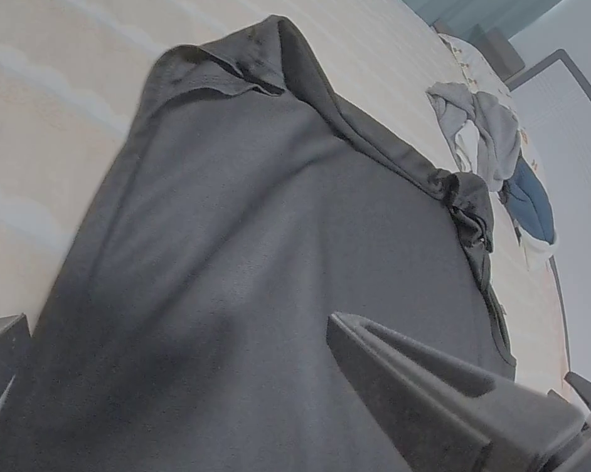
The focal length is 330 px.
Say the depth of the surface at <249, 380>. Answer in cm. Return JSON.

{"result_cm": 16.8}

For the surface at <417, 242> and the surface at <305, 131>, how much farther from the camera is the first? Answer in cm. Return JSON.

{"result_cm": 9.3}

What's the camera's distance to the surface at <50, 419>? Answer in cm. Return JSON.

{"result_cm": 9.6}

